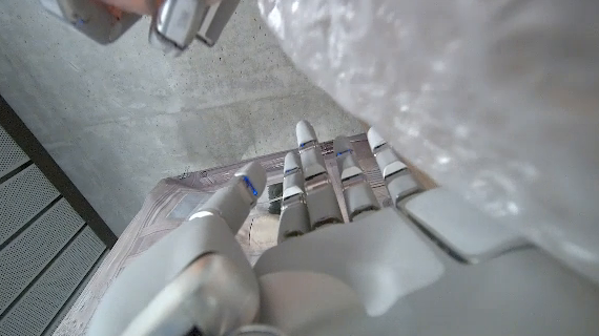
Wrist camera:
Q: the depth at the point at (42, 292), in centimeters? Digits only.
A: 104.2
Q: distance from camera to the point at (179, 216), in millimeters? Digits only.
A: 716
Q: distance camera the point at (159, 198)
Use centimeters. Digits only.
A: 81.6
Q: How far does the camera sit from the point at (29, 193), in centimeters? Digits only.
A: 104.8
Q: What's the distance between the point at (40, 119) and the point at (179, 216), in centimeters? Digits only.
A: 96.4
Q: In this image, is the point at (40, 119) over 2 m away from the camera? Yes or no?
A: No.
